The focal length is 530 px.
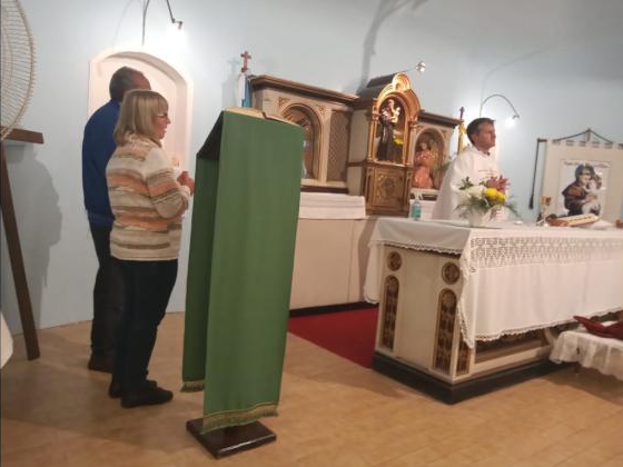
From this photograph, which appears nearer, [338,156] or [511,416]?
[511,416]

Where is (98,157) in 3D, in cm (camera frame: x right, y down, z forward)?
(-128, -46, 318)

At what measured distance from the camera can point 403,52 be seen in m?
6.63

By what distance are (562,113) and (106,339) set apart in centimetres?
849

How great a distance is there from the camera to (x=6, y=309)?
156 inches

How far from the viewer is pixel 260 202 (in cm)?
227

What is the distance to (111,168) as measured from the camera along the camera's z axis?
2603 millimetres

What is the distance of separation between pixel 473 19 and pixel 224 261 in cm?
547

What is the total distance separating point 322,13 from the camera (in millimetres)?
5698

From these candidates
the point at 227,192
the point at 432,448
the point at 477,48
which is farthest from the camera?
the point at 477,48

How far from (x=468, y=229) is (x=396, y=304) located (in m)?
0.83

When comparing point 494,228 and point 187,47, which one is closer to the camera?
point 494,228

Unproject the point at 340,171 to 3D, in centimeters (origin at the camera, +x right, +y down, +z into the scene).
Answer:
(34, -71, 605)

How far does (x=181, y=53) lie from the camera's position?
472cm

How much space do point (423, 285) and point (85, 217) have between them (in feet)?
9.17

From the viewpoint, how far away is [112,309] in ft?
10.4

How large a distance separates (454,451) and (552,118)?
7890 mm

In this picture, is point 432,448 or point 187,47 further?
point 187,47

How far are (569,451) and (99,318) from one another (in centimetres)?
281

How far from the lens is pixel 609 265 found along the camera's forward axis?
4.07m

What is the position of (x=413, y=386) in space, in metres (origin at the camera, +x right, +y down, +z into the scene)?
(0.66, 0.99, 3.40)

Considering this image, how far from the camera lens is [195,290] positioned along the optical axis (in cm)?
258

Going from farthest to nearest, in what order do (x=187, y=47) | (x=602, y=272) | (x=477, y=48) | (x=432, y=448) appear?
1. (x=477, y=48)
2. (x=187, y=47)
3. (x=602, y=272)
4. (x=432, y=448)
